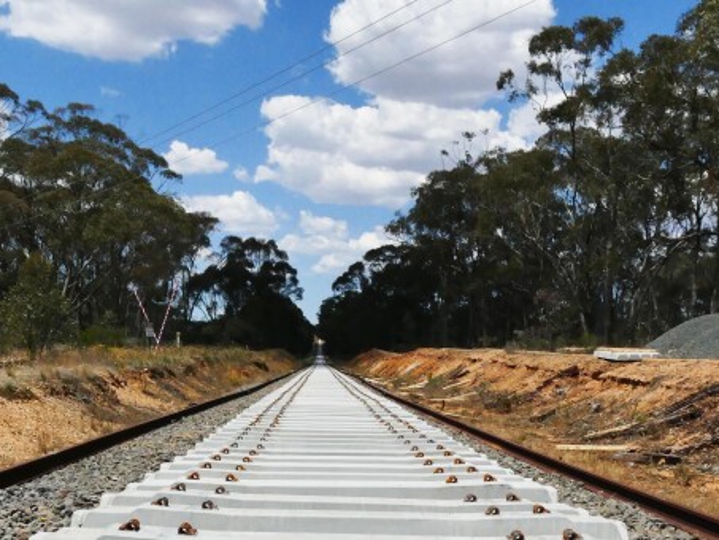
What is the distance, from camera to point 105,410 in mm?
15729

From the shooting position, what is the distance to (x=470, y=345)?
75.4m

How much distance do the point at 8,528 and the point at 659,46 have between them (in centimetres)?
3933

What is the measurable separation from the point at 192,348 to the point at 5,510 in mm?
37034

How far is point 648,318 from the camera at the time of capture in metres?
71.5

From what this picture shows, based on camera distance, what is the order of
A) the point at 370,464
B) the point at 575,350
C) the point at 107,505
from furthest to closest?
the point at 575,350 → the point at 370,464 → the point at 107,505

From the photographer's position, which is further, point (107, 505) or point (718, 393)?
point (718, 393)

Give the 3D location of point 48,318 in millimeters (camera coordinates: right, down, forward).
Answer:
(-9206, 1434, 26010)

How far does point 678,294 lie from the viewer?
73666 millimetres

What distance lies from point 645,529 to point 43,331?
23.4 m

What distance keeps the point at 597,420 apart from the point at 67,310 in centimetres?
1844

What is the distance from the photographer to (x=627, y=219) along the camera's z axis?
151 feet

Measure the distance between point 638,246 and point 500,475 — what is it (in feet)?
135

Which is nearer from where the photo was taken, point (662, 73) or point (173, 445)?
point (173, 445)

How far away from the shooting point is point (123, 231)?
47804 mm

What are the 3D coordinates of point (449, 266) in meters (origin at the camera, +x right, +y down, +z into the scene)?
(7.43, -0.33, 73.67)

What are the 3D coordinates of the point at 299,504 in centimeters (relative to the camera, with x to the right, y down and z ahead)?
(-37, 143, 544)

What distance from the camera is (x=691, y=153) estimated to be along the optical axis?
38.7 meters

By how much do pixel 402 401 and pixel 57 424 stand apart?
889 cm

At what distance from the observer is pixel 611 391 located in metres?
15.5

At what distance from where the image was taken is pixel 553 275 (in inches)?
2318

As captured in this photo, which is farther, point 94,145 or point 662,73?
point 94,145

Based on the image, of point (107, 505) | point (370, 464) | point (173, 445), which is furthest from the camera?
point (173, 445)
